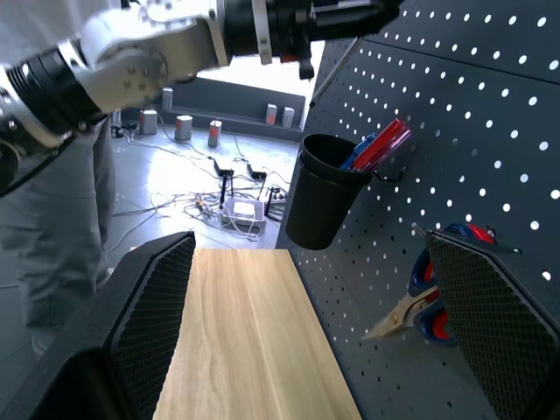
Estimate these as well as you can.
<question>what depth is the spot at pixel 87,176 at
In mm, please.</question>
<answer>843 millimetres</answer>
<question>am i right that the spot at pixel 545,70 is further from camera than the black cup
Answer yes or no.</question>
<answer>no</answer>
